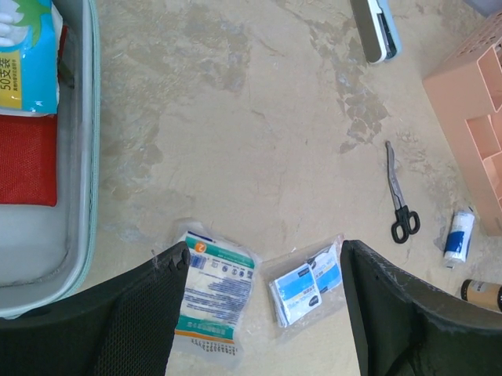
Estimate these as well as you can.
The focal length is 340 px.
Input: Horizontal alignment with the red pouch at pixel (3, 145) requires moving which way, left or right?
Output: left
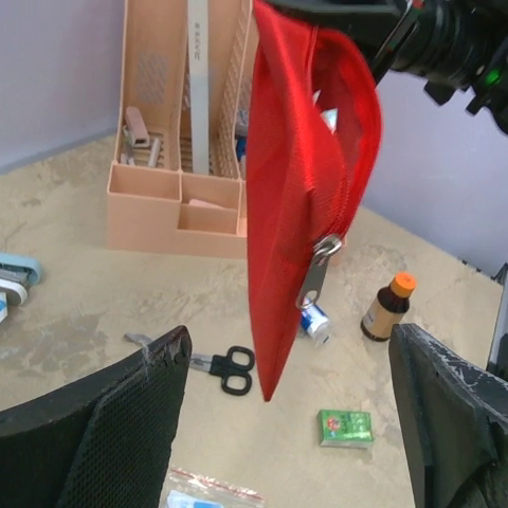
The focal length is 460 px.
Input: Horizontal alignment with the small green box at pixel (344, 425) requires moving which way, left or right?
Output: right
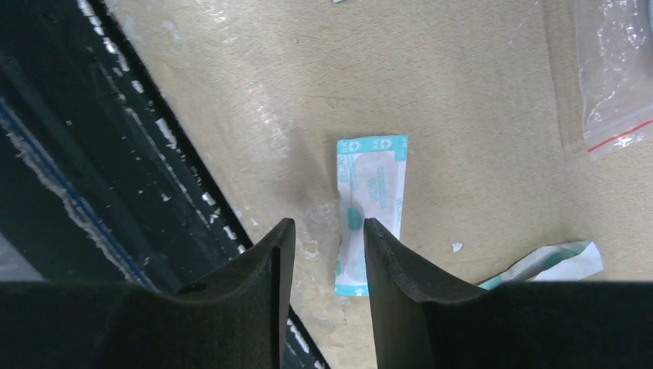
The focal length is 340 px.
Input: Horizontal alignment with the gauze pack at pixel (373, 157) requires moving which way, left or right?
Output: right
